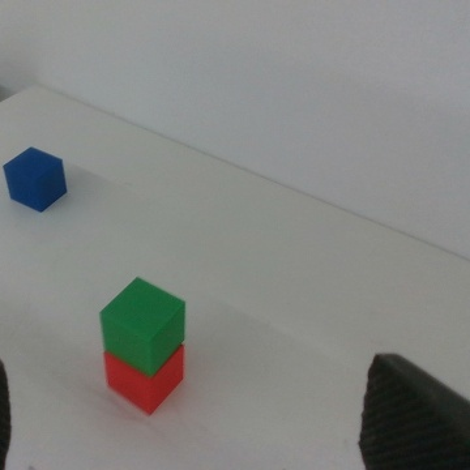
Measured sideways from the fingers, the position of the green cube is 2 cm left.
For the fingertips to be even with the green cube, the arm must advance 31 cm.
